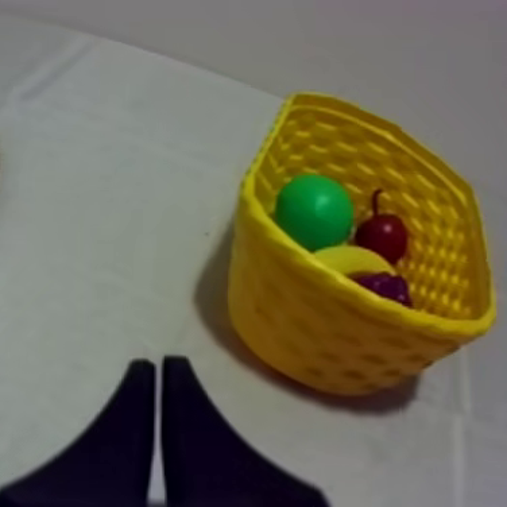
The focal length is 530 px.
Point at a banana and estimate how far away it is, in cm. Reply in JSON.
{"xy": [351, 259], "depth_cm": 37.7}
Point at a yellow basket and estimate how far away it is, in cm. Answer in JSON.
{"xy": [345, 340], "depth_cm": 28.0}
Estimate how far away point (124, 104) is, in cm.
51.1
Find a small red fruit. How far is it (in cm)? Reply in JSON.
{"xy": [379, 236], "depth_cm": 40.9}
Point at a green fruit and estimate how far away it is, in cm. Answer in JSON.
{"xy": [313, 206], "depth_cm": 38.7}
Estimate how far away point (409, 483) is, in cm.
29.6
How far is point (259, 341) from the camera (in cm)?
32.3
